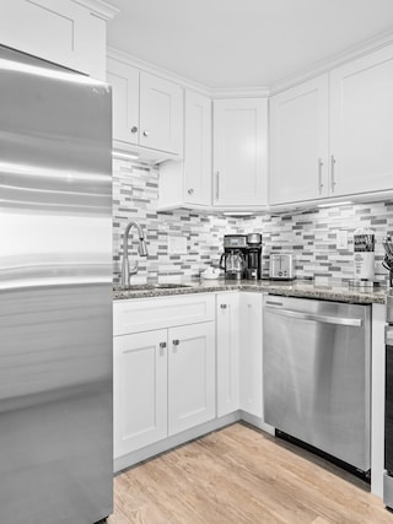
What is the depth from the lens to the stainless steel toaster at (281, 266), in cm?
293.4
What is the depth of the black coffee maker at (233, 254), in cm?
316.0
